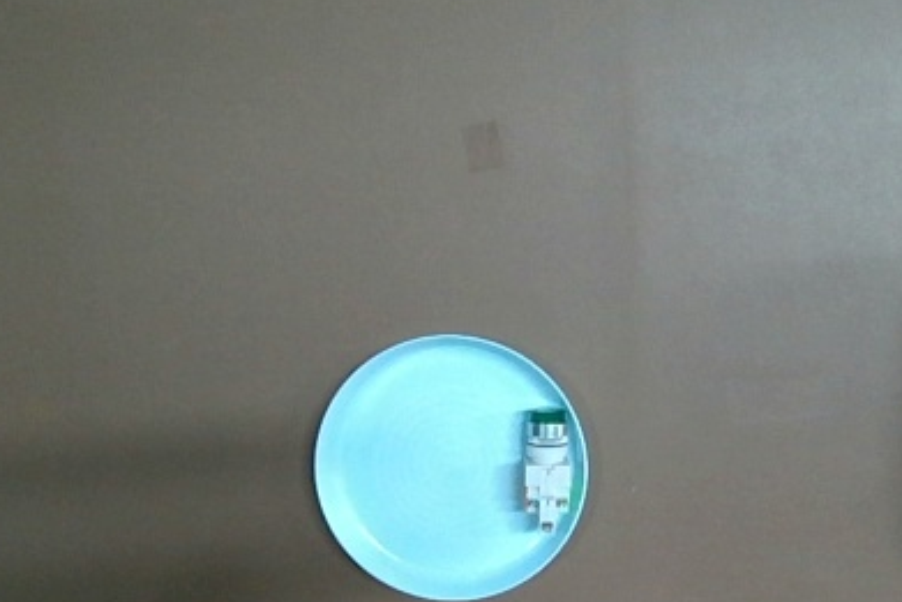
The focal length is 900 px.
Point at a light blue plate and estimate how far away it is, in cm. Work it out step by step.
Pixel: (418, 457)
Edges: (314, 468), (587, 468)
Size in the image = 587 - 314 = 273 px
True size: about 18.6 cm
Distance from the camera = focal length * true size / size in the image = 900 * 18.6 / 273 = 61.3 cm
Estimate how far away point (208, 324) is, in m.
0.605
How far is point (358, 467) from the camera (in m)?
0.617
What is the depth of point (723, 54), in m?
0.576
